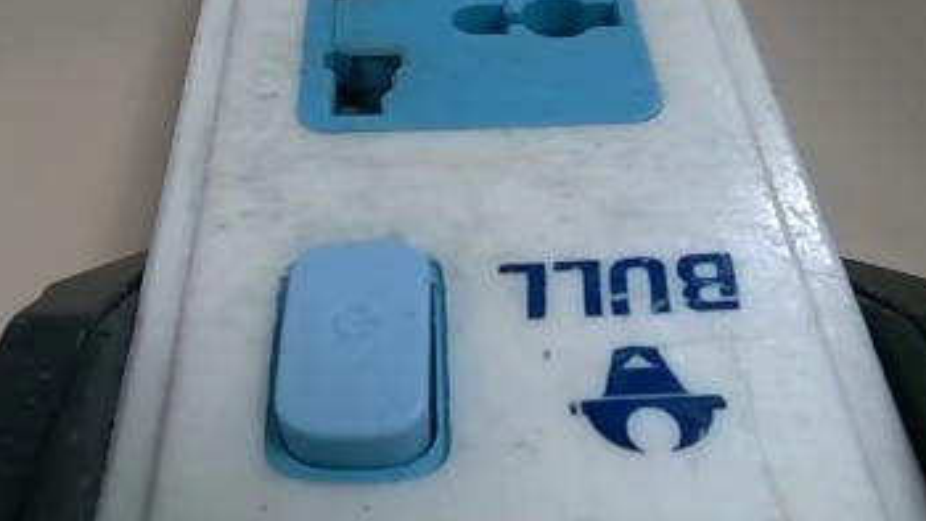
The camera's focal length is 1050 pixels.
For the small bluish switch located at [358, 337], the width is 1.0 centimetres.
